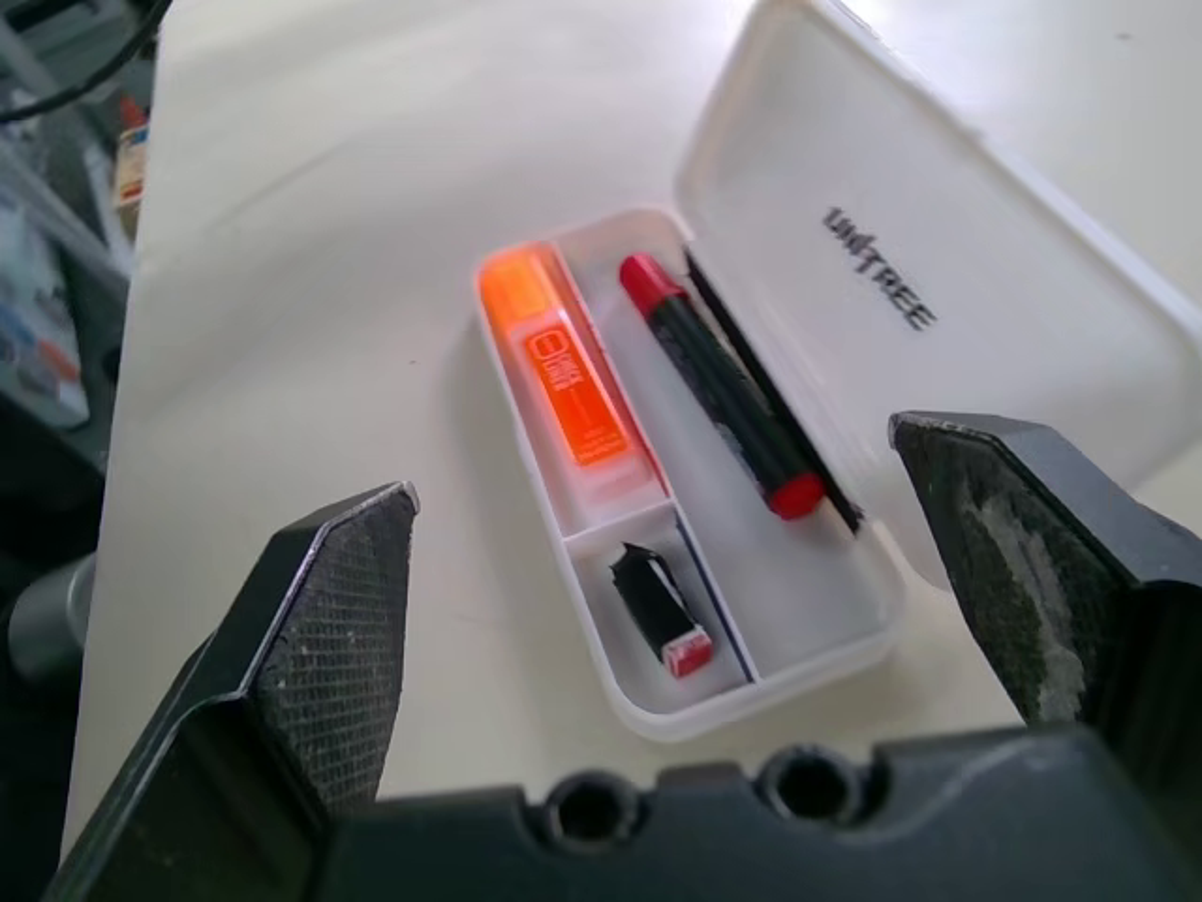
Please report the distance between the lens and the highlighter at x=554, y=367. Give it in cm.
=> 25.4 cm.
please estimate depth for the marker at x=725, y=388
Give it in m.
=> Somewhere near 0.237 m.
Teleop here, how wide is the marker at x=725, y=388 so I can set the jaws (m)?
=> Best guess: 0.019 m.
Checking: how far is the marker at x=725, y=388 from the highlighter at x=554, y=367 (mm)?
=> I'd say 59 mm.
